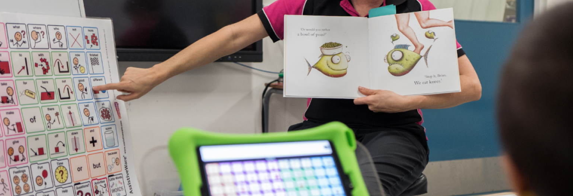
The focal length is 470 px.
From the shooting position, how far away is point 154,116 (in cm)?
188

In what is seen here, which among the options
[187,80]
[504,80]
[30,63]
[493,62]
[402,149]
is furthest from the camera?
[493,62]

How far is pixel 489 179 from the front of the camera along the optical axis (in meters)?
2.77

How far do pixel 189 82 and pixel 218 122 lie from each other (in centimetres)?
22

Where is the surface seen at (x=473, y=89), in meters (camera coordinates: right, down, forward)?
(0.54, -0.02, 1.35)

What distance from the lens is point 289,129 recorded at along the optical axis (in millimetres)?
1551

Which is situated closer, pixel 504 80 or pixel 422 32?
pixel 504 80

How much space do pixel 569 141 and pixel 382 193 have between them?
321 millimetres

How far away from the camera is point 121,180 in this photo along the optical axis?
1.15 meters

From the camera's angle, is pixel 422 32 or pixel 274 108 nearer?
pixel 422 32

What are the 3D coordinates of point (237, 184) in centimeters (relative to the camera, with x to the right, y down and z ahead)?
(-5, 10, 53)

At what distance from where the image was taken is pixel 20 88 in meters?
1.00

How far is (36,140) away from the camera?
1009 millimetres

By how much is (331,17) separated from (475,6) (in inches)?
67.7

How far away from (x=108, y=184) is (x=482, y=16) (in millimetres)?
2346

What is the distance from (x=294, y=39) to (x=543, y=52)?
992 mm

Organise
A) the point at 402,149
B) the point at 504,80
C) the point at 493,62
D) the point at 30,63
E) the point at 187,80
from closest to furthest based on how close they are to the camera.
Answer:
the point at 504,80 → the point at 30,63 → the point at 402,149 → the point at 187,80 → the point at 493,62

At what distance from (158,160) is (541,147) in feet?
1.46

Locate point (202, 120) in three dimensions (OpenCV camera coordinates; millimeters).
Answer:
(-349, 94, 2008)

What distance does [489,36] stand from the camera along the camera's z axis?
106 inches

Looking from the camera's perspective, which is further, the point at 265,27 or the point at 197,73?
the point at 197,73

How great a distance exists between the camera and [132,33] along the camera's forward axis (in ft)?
5.68

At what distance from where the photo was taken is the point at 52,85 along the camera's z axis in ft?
3.47
